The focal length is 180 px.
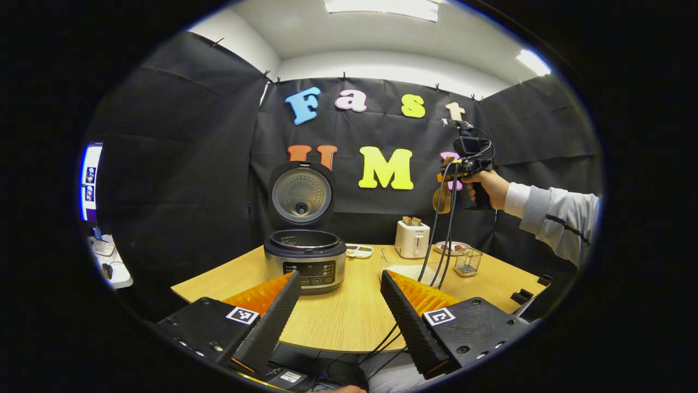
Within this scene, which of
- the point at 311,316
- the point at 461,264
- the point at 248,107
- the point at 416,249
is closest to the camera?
the point at 311,316

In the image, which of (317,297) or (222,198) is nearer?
(317,297)

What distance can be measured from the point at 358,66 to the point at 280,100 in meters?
0.78

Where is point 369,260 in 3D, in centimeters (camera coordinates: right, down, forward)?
(8.8, 29.4, 66.6)

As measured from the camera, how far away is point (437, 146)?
3.368ft

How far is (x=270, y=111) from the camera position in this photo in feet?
3.43

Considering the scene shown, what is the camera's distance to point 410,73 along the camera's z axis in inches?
43.92

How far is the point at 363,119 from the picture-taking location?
3.494 ft

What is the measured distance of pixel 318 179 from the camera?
556mm

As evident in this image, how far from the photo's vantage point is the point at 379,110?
1059 mm

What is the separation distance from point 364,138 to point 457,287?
1.02 m

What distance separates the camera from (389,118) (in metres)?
1.05

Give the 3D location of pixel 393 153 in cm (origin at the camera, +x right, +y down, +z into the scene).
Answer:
(28.7, -31.2, 103.8)

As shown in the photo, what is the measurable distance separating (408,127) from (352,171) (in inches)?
20.65

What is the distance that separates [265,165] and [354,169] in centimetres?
56.8

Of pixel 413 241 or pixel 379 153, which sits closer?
pixel 413 241

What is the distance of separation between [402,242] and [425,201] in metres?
0.43

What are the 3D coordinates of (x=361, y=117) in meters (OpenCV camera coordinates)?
(0.091, -0.619, 1.066)

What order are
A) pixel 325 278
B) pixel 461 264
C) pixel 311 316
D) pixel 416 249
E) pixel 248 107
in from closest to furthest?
pixel 311 316, pixel 325 278, pixel 461 264, pixel 416 249, pixel 248 107

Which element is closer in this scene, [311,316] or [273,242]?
[311,316]

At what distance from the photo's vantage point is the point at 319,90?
1077 mm

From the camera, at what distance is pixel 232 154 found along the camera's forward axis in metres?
0.85

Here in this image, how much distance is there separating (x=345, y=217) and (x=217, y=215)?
75.6cm
